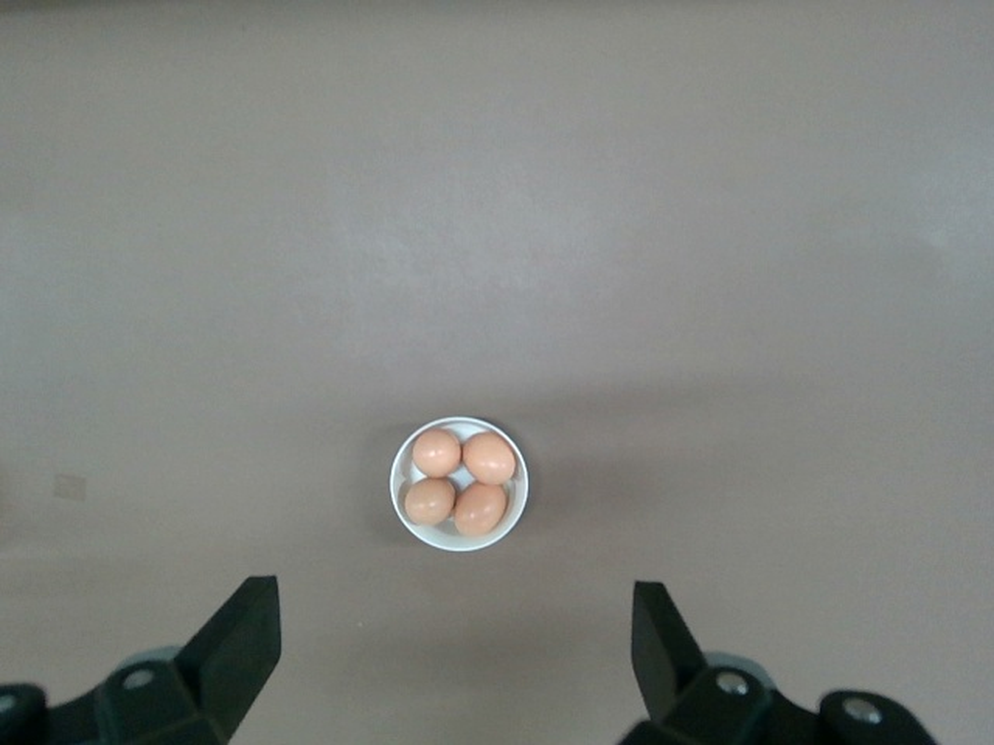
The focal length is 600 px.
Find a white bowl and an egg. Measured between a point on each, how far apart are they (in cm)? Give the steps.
White bowl: at (443, 536), depth ~ 53.2 cm
Egg: at (482, 505), depth ~ 51.7 cm
Gap in the image plane ~ 4.6 cm
Depth gap = 53.2 - 51.7 = 1.5 cm
Distance = sqrt(gap in the image plane**2 + depth gap**2) = sqrt(4.6**2 + 1.5**2) = 4.8 cm
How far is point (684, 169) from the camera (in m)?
0.539
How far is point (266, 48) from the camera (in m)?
0.524
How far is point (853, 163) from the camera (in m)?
0.541
